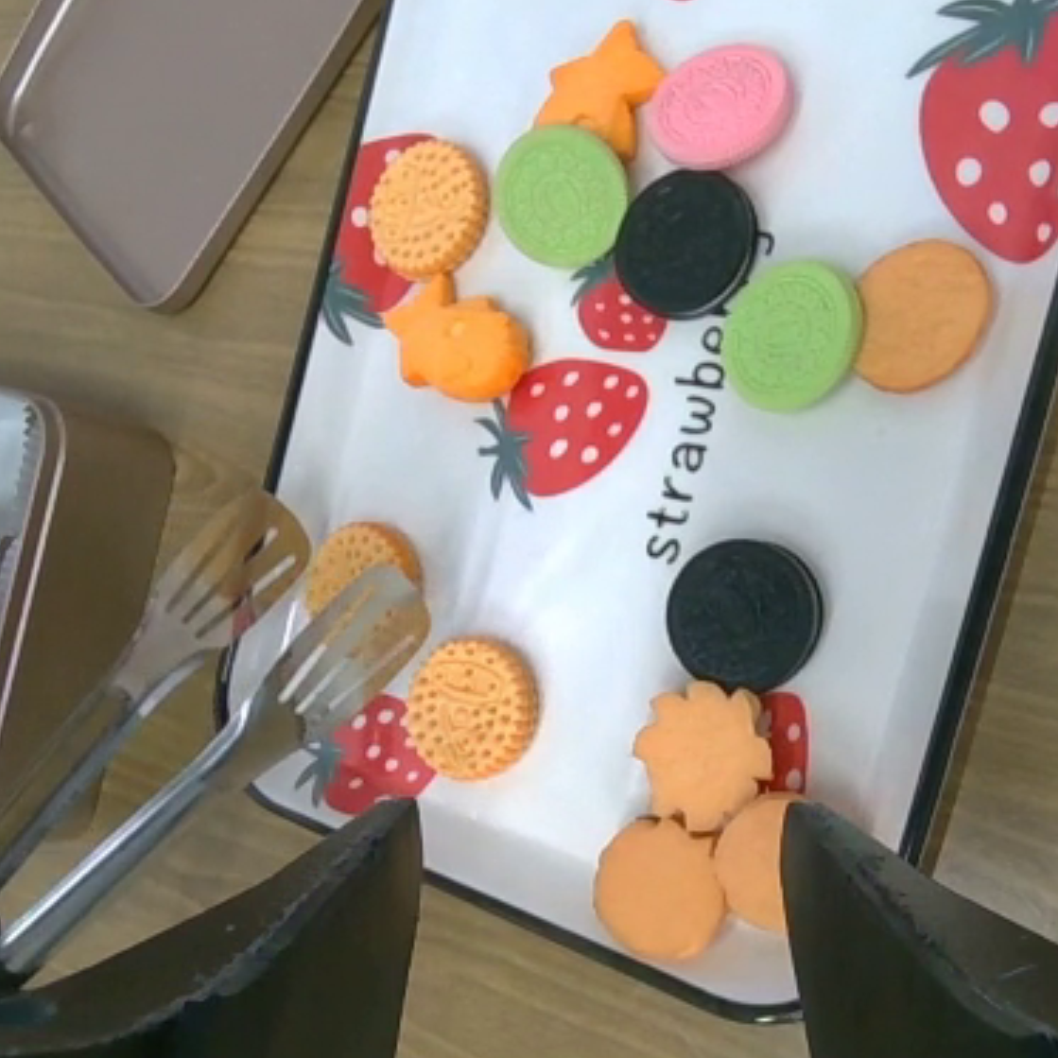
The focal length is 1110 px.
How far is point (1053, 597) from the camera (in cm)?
29.9
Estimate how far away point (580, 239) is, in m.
0.360
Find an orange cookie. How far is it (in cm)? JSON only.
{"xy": [662, 909], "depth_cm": 32.5}
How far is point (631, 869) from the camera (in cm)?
33.0
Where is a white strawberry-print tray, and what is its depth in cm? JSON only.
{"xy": [554, 560], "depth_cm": 37.1}
